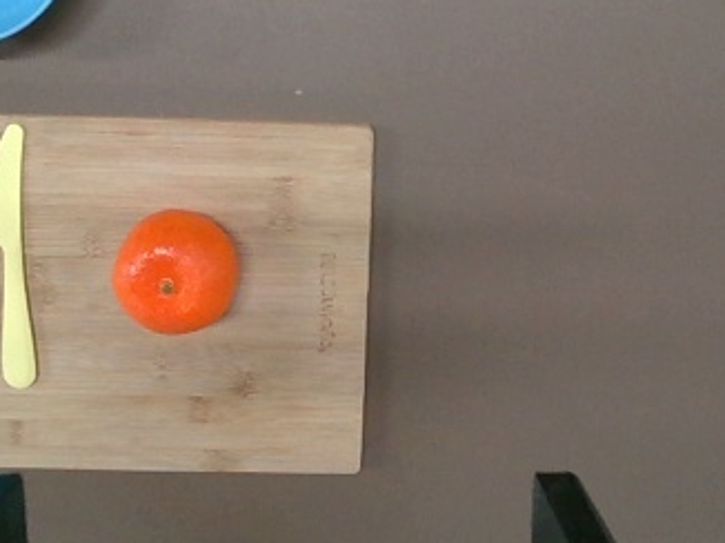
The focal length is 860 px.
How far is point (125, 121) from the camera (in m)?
0.549
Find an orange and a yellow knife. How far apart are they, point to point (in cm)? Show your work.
Orange: at (179, 263), depth: about 50.4 cm
Yellow knife: at (5, 190), depth: about 54.9 cm
Offset across the image: about 12.6 cm
Depth offset = 54.9 - 50.4 = 4.5 cm
Distance = sqrt(offset across the image^2 + depth offset^2) = sqrt(12.6^2 + 4.5^2) = 13.4 cm
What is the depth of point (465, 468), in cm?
59.6
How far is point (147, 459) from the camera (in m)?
0.580
